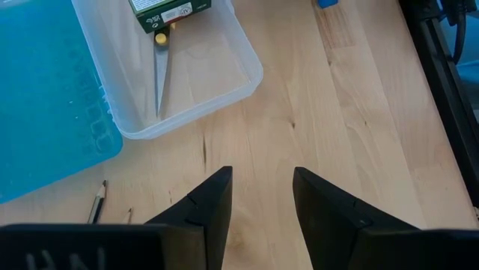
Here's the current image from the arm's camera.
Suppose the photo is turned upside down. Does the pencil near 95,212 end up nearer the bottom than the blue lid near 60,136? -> No.
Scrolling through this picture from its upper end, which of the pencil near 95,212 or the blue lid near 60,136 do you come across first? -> The blue lid.
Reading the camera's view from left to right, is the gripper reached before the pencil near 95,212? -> No.
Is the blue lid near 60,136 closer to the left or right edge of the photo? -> Left.
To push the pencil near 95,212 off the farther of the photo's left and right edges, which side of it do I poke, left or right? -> Left.
